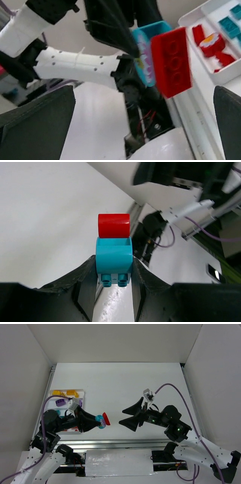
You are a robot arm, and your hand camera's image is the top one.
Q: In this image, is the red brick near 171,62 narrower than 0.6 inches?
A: No
